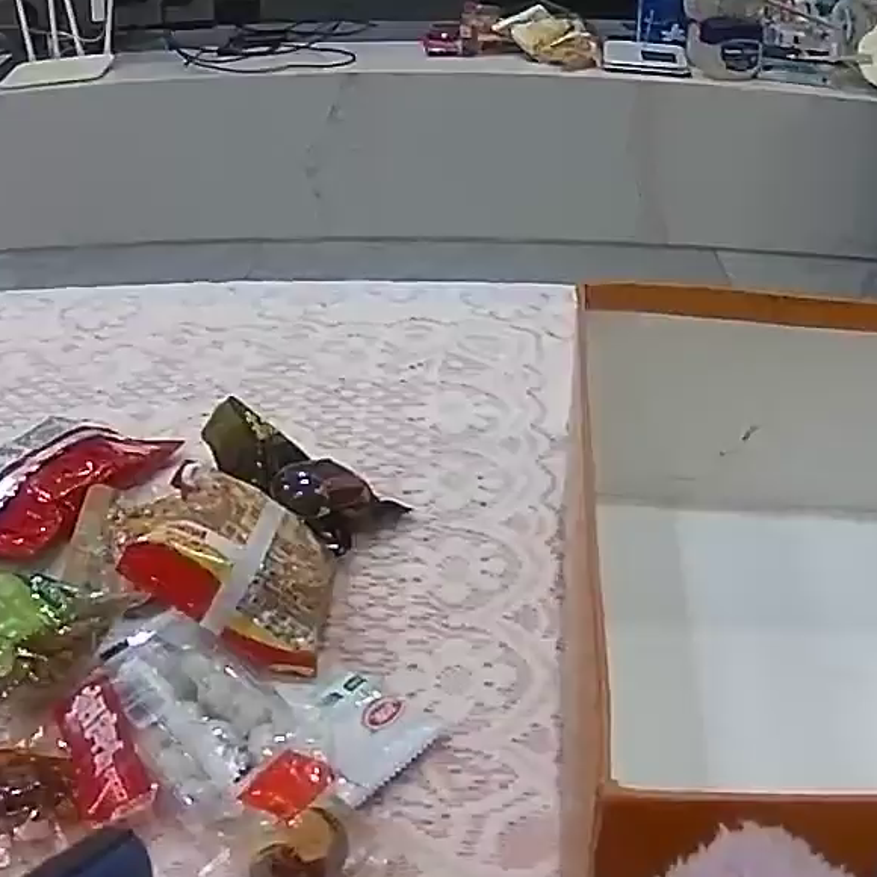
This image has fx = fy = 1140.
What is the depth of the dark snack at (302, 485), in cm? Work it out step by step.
Real size ≈ 9.1 cm
Endpoints: (208, 421), (370, 532)
Size in the image = √((370 − 208)² + (532 − 421)²) = 196 px
Depth = focal length × real size / size in the image = 1140 × 9.1 / 196 = 52.9 cm
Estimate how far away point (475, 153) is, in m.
1.817
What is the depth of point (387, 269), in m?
1.823
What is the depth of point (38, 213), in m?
1.845
